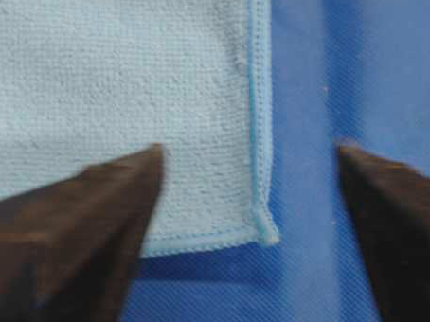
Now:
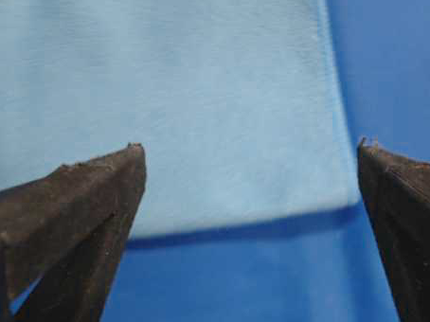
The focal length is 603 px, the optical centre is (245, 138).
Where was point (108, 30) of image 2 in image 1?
out of view
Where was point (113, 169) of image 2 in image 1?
on the gripper
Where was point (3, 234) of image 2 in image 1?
on the gripper
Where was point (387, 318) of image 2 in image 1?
hidden
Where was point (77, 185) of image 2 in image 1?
on the gripper
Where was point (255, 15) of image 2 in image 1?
out of view
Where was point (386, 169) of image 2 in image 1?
on the gripper
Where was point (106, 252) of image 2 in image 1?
on the gripper
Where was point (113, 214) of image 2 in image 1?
on the gripper
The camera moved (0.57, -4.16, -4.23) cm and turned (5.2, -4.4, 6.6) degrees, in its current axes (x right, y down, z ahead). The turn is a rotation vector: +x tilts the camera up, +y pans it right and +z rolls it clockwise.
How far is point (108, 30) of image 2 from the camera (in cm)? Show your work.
In image 1: out of view, so can't triangulate
Depth: about 26.8 cm
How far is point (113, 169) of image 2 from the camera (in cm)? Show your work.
In image 1: it moves with the camera, so can't triangulate
Depth: about 13.8 cm
